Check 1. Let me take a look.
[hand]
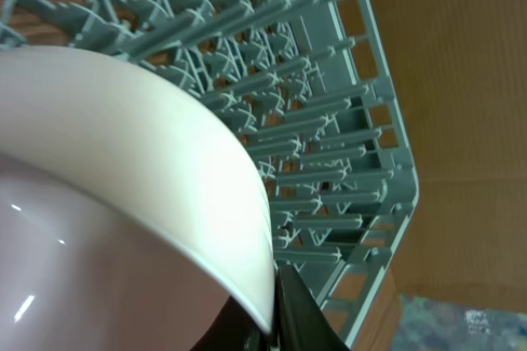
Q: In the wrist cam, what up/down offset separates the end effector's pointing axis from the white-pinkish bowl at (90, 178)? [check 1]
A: 43 mm up
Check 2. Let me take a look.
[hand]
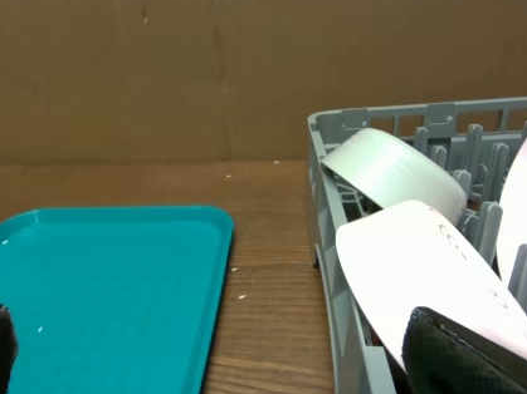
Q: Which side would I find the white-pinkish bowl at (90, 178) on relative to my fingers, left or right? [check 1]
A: left
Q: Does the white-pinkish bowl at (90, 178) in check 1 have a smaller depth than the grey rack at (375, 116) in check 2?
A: yes
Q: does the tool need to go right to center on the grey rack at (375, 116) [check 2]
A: yes
